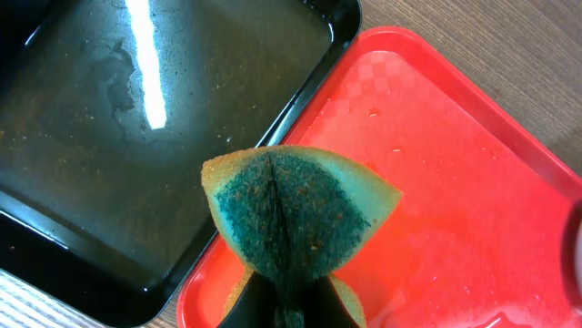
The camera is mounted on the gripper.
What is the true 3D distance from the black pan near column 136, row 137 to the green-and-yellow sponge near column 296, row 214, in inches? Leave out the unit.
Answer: 7.1
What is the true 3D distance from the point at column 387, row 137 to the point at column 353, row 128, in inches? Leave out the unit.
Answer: 1.3
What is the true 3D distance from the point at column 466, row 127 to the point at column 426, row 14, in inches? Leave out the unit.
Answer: 4.1
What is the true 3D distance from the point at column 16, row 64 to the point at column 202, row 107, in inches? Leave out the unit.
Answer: 4.9
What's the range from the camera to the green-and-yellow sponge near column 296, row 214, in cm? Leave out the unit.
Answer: 7.7
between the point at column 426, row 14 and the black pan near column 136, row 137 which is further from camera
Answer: point at column 426, row 14
